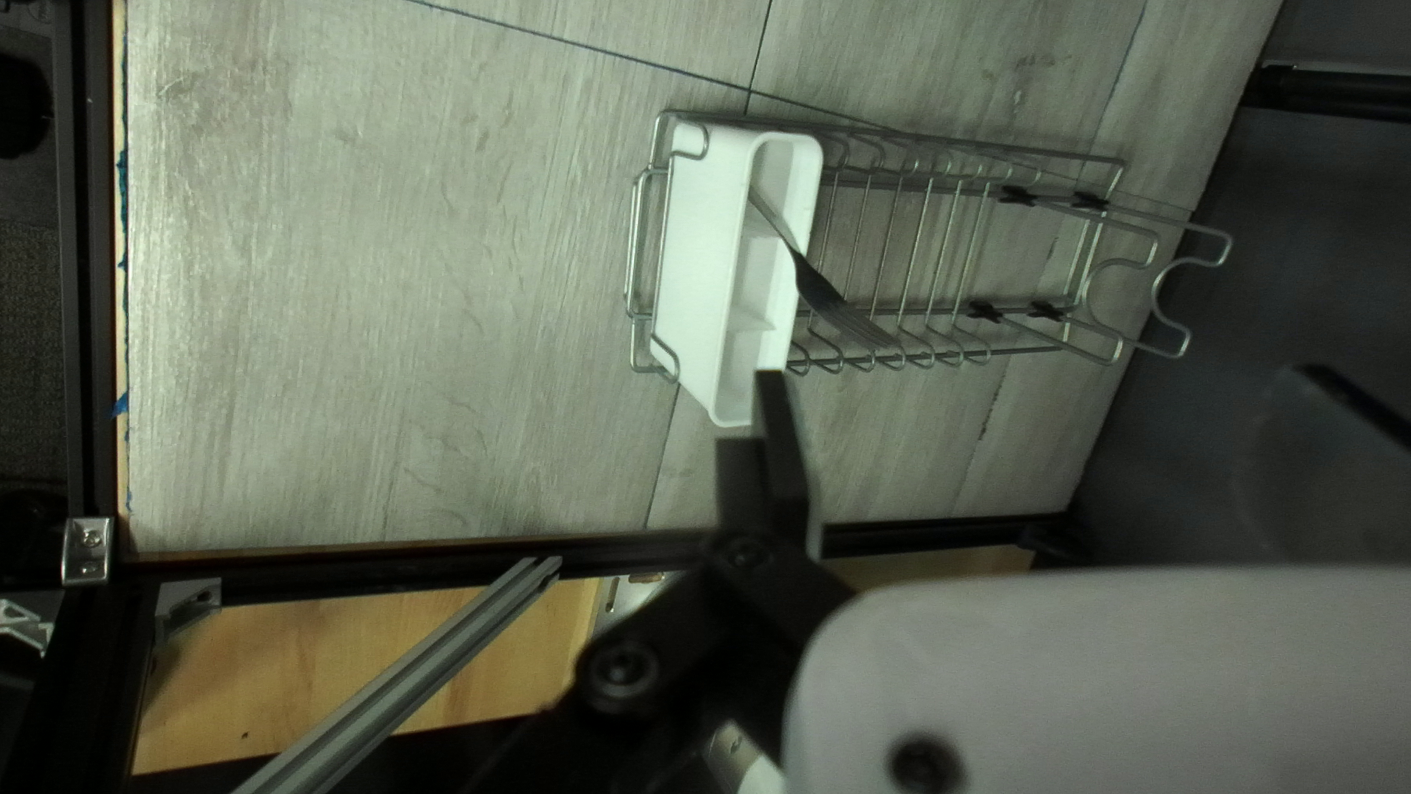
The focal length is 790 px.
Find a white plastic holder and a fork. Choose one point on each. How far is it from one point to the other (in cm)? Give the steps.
White plastic holder: at (727, 290), depth ≈ 39.9 cm
Fork: at (820, 293), depth ≈ 40.2 cm
Offset in the image plane ≈ 4.7 cm
Depth offset = 40.2 - 39.9 = 0.3 cm
Total distance = sqrt(offset in the image plane^2 + depth offset^2) = sqrt(4.7^2 + 0.3^2) = 4.7 cm
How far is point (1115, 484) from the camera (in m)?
0.78
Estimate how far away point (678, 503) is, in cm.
57.9
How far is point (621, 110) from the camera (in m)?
0.45
